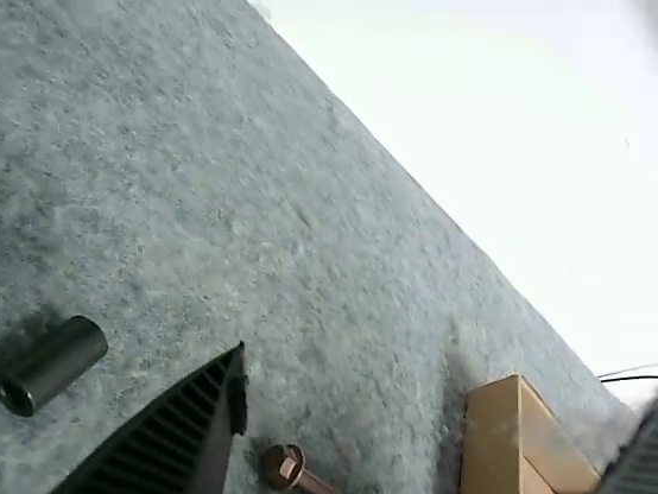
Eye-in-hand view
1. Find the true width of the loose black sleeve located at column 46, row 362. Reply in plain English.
It's about 1.8 cm across.
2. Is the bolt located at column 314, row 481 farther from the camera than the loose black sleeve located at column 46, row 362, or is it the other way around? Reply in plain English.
the bolt
